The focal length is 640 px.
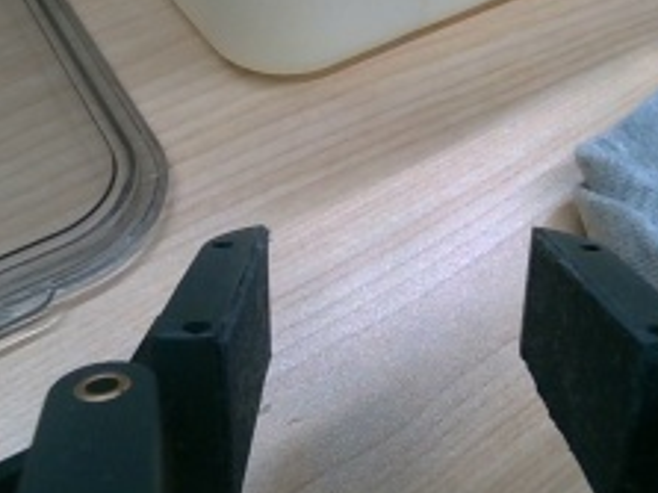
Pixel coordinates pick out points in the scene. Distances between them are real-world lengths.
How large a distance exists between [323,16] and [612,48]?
92 millimetres

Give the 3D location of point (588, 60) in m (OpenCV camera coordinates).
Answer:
(0.078, -0.056, 0.190)

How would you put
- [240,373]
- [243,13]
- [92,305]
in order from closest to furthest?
[240,373], [92,305], [243,13]

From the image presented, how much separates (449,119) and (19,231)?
11.2 centimetres

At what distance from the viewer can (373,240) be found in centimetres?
15.0

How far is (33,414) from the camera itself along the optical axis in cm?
12.5

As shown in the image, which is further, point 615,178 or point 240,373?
point 615,178

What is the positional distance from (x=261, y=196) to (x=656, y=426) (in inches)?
4.21

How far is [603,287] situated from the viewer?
8.1 centimetres

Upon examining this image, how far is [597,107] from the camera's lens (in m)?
0.178

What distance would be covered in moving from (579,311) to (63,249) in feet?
0.358

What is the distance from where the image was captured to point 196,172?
6.38 inches

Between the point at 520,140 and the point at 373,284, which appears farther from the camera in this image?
the point at 520,140

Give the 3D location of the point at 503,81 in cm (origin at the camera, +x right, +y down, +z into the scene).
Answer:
(5.0, -4.8, 18.4)

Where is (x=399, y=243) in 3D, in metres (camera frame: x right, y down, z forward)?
(0.017, -0.001, 0.150)

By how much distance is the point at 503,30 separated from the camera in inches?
7.78

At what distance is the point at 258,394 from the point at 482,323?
0.215ft

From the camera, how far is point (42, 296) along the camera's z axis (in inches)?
5.44

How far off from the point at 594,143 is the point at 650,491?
98 millimetres

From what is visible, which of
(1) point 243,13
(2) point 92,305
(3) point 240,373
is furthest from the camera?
(1) point 243,13

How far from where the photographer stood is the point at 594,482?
0.079m

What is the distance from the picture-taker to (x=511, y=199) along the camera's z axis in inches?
6.22
